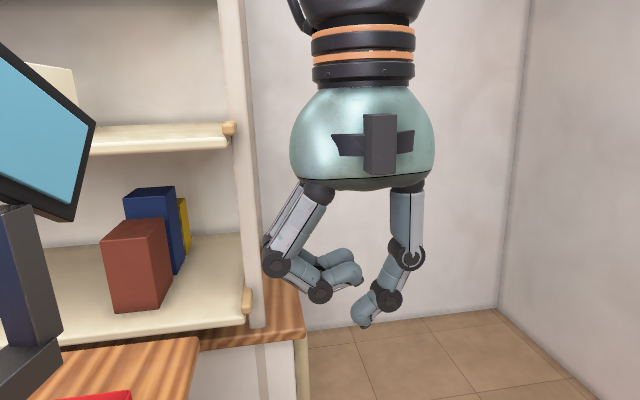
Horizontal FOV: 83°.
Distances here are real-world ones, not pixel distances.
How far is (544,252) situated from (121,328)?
188.9cm

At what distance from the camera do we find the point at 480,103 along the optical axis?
6.312 ft

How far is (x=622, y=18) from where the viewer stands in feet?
4.502

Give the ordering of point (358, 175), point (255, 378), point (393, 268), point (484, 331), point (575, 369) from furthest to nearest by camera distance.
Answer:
1. point (484, 331)
2. point (575, 369)
3. point (255, 378)
4. point (393, 268)
5. point (358, 175)

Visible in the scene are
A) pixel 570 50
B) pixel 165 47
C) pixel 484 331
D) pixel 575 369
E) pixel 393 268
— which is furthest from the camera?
pixel 484 331

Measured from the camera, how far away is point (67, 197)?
0.365 meters

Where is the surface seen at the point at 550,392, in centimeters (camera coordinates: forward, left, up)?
(163.9, -103.5, -86.4)

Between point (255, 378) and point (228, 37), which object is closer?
point (228, 37)

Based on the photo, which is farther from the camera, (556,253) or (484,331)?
(484,331)

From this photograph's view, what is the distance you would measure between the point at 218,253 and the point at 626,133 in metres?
1.620

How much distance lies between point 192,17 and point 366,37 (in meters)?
1.420

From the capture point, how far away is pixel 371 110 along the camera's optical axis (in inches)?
7.68

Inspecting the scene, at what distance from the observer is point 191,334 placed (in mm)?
1094

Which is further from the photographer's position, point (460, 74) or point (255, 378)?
point (460, 74)

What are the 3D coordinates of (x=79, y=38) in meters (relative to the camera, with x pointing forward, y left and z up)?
(1.331, 0.876, 0.588)

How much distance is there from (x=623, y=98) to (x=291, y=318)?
1.480 meters

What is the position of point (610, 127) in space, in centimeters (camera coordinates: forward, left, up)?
(145.2, -115.5, 28.8)

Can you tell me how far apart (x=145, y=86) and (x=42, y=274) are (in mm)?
1260

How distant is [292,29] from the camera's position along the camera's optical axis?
169.0cm

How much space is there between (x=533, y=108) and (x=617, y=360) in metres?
1.187

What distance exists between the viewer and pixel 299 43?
5.611 feet

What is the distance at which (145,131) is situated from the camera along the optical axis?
42.97 inches

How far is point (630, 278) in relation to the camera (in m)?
1.416
